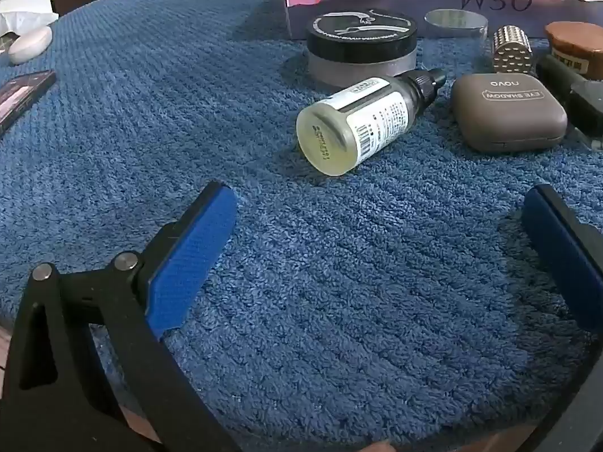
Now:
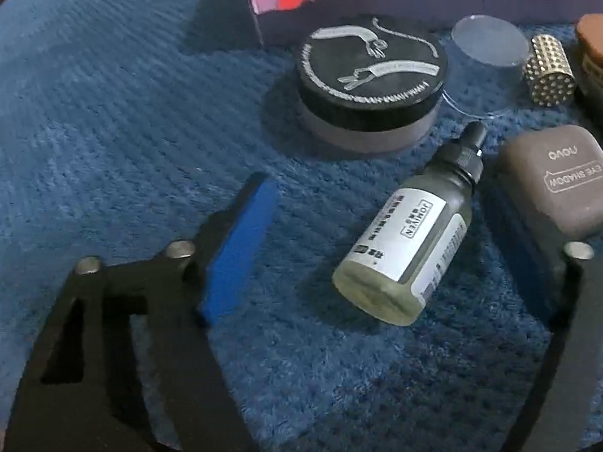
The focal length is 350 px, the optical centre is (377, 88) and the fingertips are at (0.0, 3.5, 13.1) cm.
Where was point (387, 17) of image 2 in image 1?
[381, 10]
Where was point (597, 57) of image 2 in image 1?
[561, 45]
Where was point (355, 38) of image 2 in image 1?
[353, 16]
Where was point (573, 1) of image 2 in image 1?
[548, 14]
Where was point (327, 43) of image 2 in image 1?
[333, 17]
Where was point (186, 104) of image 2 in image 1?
[224, 63]
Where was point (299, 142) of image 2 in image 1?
[303, 83]
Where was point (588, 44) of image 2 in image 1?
[553, 37]
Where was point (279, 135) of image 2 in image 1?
[289, 79]
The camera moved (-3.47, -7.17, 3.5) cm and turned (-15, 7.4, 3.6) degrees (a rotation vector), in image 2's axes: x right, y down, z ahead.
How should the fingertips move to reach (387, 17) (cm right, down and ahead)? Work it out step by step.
Match in image 1: (381, 10)
Lens distortion: small
Corrected for the turn = (381, 10) rotated by (15, -7.4, -3.6) degrees = (325, -94)
Shift in y = -94 - 17 = -111 px
Pixels from centre = -94 - 88 = -182 px
Depth = (focal length · move down - pixels from centre · move ahead) / shift = (350 · (-7.17) - (-182) · 3.5) / (-111) = (-2509.5 - (-637)) / (-111) = -1872.5 / (-111) = 16.9 cm
Right of the camera = (x - centre x) · depth / focal length = (387 - 377) · 16.9 / 350 = 0.5 cm
Down from the camera = (y - centre y) · depth / focal length = (17 - 88) · 16.9 / 350 = -3.4 cm
Offset = (right, down, depth) - fingertips = (0.5, -3.4, 16.9) - (0.0, 3.5, 13.1) = (0.5, -6.9, 3.8) cm
Would closing now pinch that exact spot? no
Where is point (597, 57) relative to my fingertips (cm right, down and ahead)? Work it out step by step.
Match in image 1: (561, 45)
Lens distortion: large, but it mostly cancels out here
Corrected for the turn = (561, 45) rotated by (15, -7.4, -3.6) degrees = (511, -59)
Shift in y = -59 - 57 = -116 px
Pixels from centre = -59 - 88 = -147 px
Depth = (focal length · move down - pixels from centre · move ahead) / shift = (350 · (-7.17) - (-147) · 3.5) / (-116) = (-2509.5 - (-514.5)) / (-116) = -1995 / (-116) = 17.2 cm
Right of the camera ≈ 12.7 cm
Down from the camera ≈ -1.8 cm
Offset = (right, down, depth) - fingertips = (12.7, -1.8, 17.2) - (0.0, 3.5, 13.1) = (12.7, -5.3, 4.1) cm
Would closing now pinch that exact spot? no
